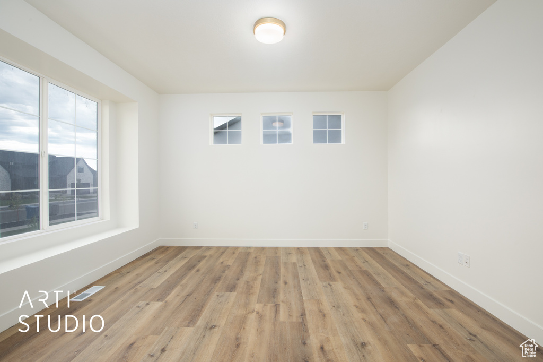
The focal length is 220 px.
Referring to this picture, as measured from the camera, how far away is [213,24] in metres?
2.17

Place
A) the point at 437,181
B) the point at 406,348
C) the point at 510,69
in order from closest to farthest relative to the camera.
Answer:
the point at 406,348, the point at 510,69, the point at 437,181

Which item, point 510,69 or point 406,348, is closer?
point 406,348

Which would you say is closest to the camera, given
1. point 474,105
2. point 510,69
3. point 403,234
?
point 510,69

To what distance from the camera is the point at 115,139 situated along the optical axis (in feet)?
11.2

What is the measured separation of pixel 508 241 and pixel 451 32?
212cm

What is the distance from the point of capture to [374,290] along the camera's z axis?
2.36 m

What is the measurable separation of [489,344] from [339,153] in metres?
2.89

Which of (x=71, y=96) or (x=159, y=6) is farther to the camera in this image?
(x=71, y=96)

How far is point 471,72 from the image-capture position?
2.19 m

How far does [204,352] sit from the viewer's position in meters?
1.51

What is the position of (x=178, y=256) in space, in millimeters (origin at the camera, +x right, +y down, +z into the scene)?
(-1458, 1182, 3463)

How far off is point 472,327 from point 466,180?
1.33m

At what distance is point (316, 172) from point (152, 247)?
10.2 ft

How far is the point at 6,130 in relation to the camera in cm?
207

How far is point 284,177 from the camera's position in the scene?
3945mm

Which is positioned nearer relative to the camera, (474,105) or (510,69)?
(510,69)

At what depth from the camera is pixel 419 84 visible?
2988 mm

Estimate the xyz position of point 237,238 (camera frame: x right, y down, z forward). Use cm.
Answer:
(-62, 103, 398)

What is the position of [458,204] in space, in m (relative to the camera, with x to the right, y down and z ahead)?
(2.01, 0.25, 2.36)

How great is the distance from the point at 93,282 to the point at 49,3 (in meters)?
2.79

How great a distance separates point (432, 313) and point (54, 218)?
4.01 meters

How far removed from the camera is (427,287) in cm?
242
